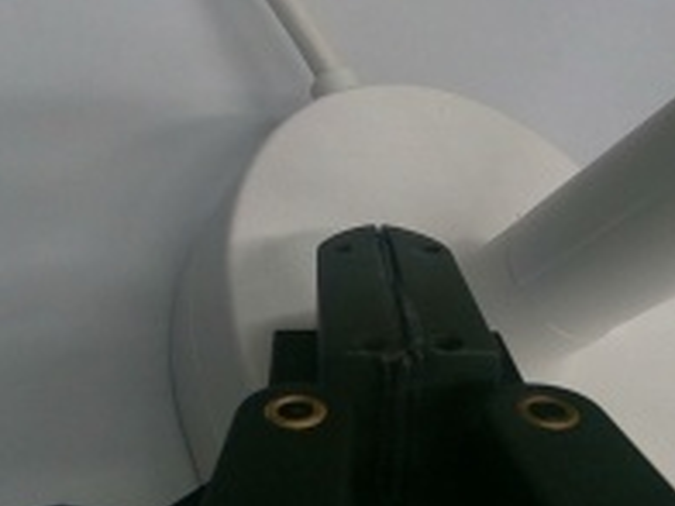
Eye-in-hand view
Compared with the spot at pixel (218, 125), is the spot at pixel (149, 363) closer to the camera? Yes
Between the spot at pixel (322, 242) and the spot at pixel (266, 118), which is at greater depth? The spot at pixel (266, 118)
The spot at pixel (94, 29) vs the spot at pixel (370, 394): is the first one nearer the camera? No
